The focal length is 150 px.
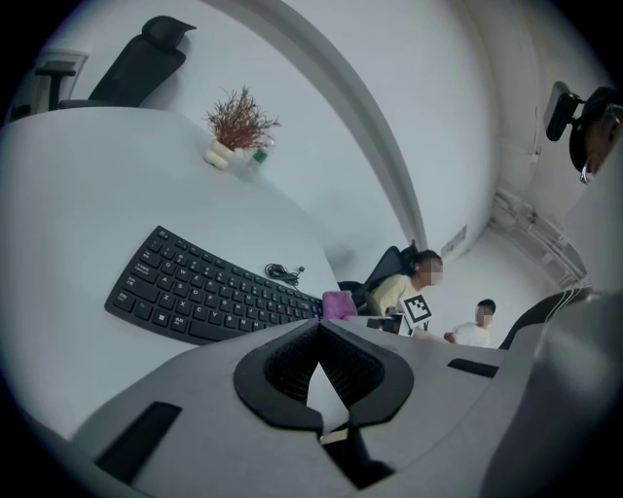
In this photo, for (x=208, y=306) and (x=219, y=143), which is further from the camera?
(x=219, y=143)

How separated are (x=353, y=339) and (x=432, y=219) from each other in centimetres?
172.0

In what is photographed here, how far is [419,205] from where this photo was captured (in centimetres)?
110.0

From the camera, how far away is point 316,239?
77.3 cm

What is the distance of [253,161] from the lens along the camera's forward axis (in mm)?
699

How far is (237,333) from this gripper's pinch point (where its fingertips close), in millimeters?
124

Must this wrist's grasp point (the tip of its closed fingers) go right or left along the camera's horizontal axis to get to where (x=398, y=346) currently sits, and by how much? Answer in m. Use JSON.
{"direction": "right", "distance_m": 0.037}

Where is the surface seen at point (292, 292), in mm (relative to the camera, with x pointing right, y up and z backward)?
(-45, -91, -289)

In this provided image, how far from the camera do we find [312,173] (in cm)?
89.0

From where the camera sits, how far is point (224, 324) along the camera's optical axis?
5.81 inches

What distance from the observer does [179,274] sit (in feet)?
0.450

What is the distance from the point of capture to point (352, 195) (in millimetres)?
1067

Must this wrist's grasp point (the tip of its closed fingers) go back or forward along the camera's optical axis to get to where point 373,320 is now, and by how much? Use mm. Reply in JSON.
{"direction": "forward", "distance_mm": 157}

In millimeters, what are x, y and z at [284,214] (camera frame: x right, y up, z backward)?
(-135, 150, -651)

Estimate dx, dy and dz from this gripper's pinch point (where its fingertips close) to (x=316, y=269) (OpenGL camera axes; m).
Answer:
(0.000, -0.024, -0.391)

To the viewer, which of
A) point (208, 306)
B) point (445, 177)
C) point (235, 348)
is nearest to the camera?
point (235, 348)

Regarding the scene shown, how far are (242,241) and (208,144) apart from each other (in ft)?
1.928

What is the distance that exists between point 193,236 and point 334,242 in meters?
1.164

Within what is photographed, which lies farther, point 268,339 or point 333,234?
point 333,234

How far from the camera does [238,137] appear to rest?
0.391m

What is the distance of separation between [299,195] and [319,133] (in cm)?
40.7

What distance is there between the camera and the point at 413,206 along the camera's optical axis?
1.198 m

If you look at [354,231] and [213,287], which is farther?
[354,231]

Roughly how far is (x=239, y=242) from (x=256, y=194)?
34.5 cm

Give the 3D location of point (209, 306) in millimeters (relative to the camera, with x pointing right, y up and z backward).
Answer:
(-126, -72, -147)

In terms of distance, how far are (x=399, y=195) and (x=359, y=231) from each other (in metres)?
0.487

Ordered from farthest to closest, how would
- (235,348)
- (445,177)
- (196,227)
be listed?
(445,177) → (196,227) → (235,348)
